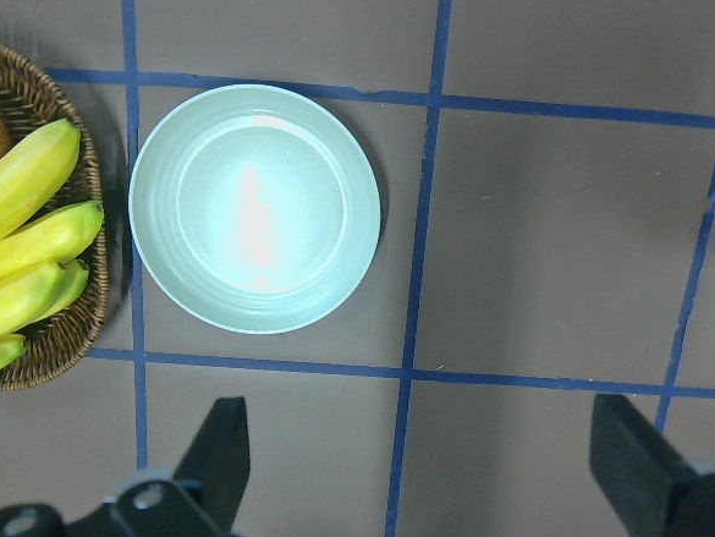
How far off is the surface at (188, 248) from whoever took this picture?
47.7 centimetres.
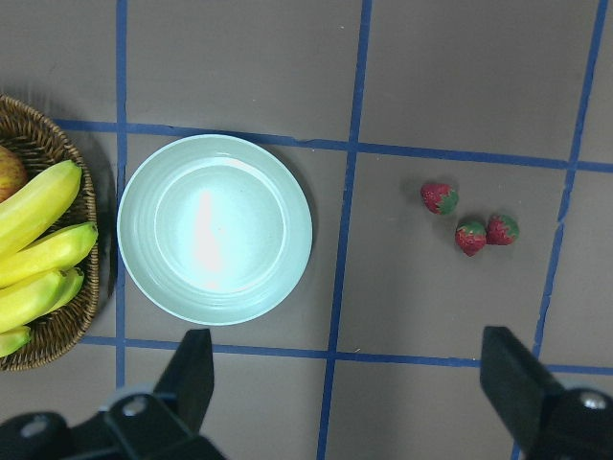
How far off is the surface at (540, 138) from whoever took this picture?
47.5 centimetres.
